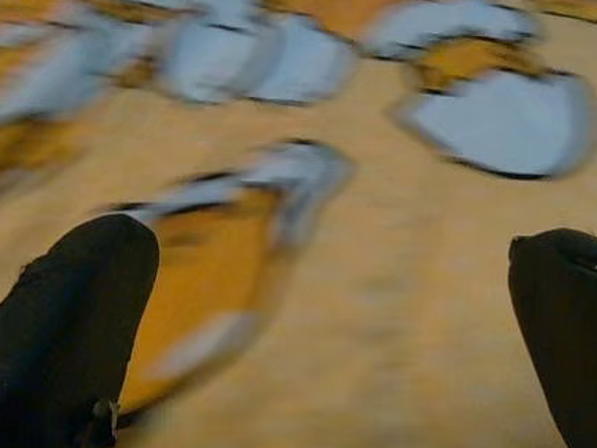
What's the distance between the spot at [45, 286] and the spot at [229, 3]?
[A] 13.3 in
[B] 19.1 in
B
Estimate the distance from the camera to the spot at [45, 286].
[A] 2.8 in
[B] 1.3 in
A
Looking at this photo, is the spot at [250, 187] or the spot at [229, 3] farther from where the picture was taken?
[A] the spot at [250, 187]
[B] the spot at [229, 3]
B
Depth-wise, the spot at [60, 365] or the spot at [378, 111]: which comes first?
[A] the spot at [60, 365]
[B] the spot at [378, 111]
A
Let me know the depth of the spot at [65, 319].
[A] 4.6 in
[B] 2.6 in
B
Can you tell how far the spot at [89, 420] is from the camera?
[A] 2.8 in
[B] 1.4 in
A
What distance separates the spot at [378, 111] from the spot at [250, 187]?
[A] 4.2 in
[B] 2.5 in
A
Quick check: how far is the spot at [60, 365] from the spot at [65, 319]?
0.2 in.
